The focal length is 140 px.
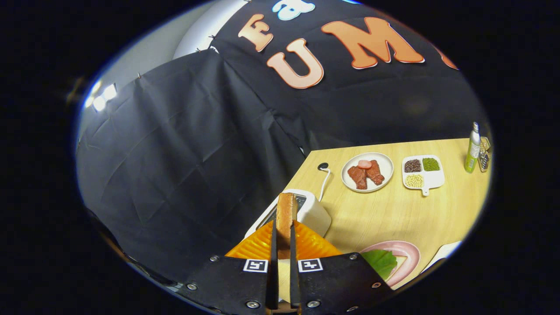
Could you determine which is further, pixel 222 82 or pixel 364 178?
pixel 222 82

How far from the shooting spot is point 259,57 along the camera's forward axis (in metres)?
0.667

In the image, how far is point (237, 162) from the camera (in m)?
0.880

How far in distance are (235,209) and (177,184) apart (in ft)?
1.362

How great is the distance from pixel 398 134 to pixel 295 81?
661mm

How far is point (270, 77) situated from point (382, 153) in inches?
32.44

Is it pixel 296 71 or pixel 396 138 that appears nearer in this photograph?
pixel 396 138

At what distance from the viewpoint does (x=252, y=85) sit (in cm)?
87.6

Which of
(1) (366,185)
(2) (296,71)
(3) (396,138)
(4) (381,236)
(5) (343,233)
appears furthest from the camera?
(2) (296,71)

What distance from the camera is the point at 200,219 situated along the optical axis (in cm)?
72.0

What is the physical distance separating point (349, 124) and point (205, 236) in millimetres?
1196

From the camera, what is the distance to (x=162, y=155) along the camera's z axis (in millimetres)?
603

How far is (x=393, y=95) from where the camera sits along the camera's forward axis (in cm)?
41.6

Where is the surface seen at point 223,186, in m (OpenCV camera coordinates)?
(-0.375, 0.166, 0.825)

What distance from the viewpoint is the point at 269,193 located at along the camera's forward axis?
101.5cm

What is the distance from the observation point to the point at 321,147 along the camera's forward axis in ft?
3.474

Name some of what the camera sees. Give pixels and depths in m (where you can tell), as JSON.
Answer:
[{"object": "green leaf", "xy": [381, 261]}, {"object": "table", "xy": [393, 210], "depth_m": 0.302}, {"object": "pink plate", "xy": [412, 260]}, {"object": "white toaster", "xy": [308, 212], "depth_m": 0.297}, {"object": "green bottle", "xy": [473, 153]}]

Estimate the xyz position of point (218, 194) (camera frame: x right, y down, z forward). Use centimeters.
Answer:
(-40.8, 21.7, 80.1)
